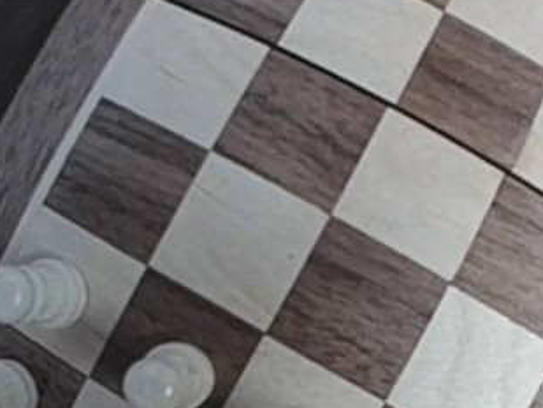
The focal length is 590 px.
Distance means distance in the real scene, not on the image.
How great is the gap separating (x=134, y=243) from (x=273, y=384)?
44mm

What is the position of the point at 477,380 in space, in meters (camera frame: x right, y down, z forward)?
(0.046, 0.038, 0.122)

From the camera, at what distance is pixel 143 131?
13.6 centimetres

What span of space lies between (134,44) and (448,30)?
7.6cm

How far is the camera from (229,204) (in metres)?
0.132

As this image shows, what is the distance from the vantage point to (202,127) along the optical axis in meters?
0.135

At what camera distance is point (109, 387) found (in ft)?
0.417

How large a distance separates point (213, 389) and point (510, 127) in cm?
9.1

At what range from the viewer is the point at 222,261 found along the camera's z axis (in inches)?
5.11

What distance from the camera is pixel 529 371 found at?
121 millimetres

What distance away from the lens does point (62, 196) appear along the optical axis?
0.442 feet

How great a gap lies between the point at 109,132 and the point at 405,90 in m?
0.069

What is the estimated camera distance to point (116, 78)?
0.453ft

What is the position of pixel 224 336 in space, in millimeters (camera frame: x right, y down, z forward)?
(-10, 29, 127)

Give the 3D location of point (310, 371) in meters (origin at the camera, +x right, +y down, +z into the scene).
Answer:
(0.009, 0.036, 0.125)

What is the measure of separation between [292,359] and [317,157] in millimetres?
45

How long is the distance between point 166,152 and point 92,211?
0.073 ft

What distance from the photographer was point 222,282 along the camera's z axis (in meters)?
0.129
